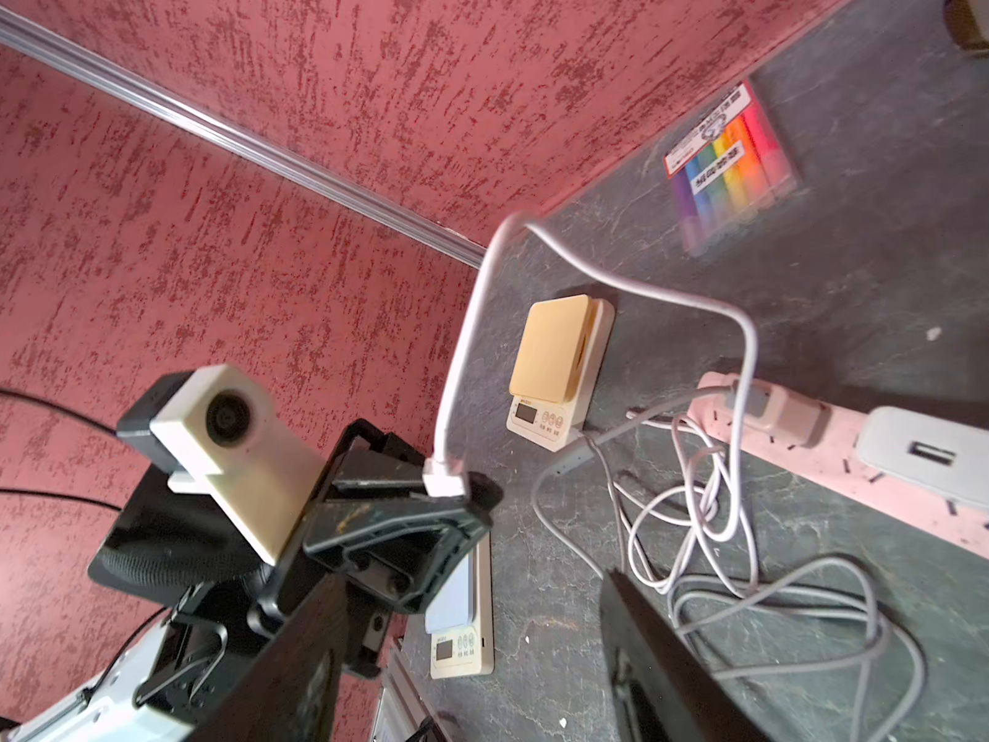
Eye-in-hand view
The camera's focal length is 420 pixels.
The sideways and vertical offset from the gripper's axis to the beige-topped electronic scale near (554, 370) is 10.2 cm to the right and 14.0 cm down.
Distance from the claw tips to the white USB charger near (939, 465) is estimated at 19.8 cm.
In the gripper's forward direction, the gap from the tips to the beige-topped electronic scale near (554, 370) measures 38.0 cm.
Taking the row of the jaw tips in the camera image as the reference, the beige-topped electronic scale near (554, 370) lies above it.
